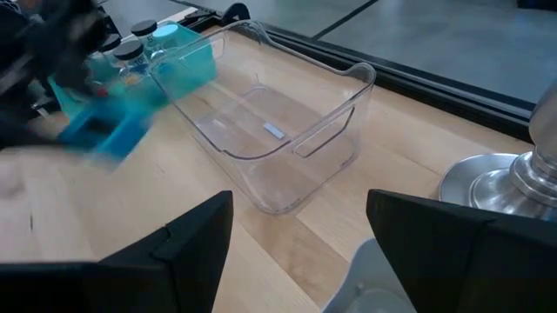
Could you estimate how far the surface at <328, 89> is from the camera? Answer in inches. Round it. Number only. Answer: 18
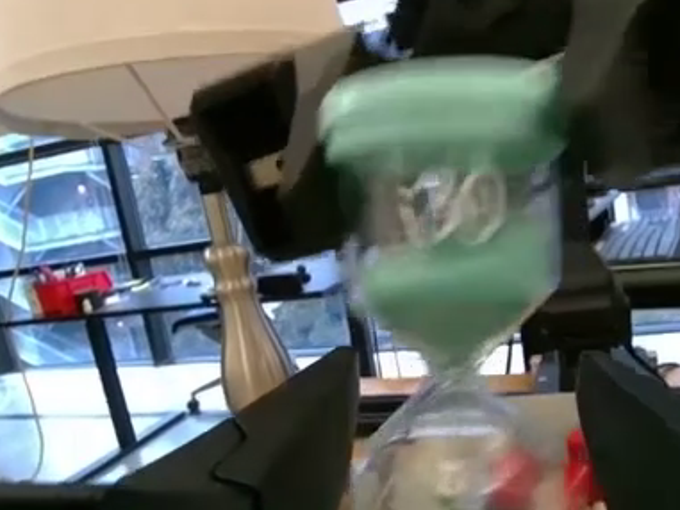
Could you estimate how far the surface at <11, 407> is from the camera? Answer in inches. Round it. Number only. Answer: 156
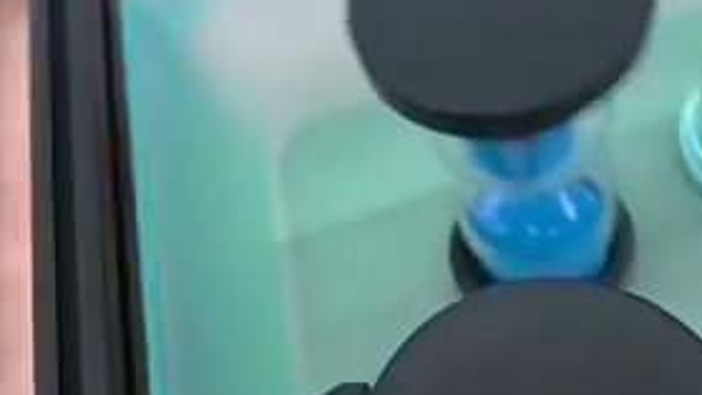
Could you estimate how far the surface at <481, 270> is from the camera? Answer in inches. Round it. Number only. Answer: 8
